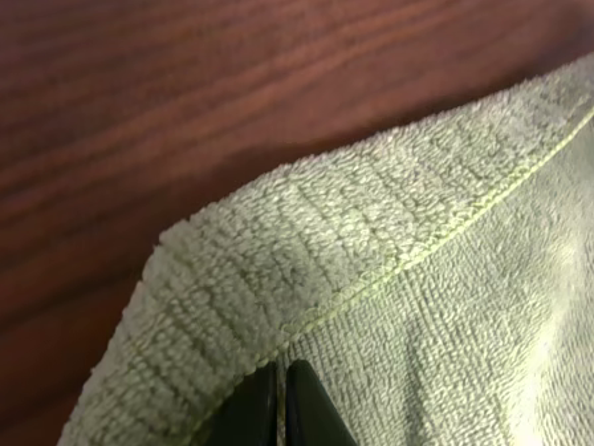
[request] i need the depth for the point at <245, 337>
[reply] Around 87 millimetres
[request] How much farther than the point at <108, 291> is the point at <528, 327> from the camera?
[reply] Around 29 millimetres
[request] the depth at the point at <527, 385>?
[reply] Around 118 millimetres
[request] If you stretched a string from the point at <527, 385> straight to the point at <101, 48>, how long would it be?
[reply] Around 142 millimetres
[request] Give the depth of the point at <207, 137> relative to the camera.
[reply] Around 110 millimetres
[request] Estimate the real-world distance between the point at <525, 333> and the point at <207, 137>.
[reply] Around 102 millimetres
